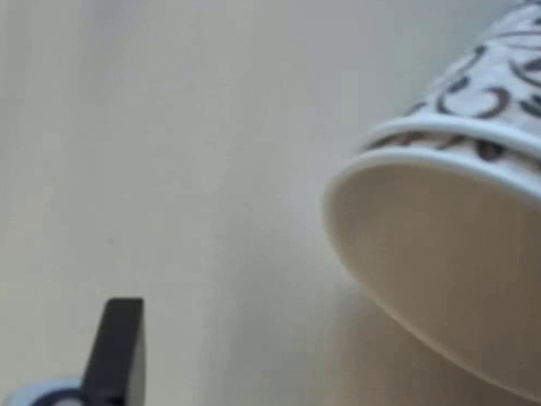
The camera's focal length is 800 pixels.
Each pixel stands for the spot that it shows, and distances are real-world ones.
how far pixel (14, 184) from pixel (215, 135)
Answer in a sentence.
distance from pixel (14, 184) to pixel (215, 135) is roughly 2.2 inches
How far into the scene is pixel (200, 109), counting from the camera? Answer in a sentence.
The distance from the camera to pixel (200, 109) is 8.9 inches.
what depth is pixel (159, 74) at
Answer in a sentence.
Measured from the camera, pixel (159, 74) is 8.9 inches away.
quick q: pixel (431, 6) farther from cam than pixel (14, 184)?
Yes.
